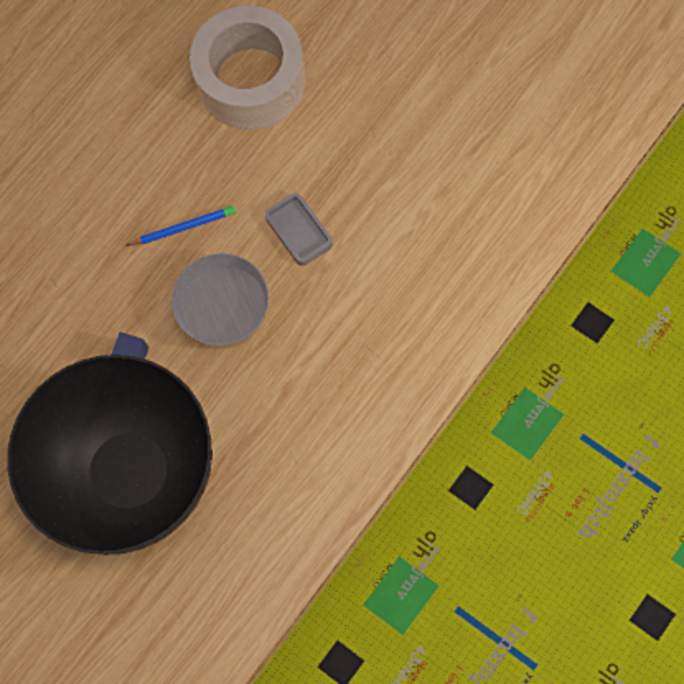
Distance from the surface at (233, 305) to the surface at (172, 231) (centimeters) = 10.2
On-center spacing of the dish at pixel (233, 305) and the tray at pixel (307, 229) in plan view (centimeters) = 11.0
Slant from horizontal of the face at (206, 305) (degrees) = 0
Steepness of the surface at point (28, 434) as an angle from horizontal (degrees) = 74
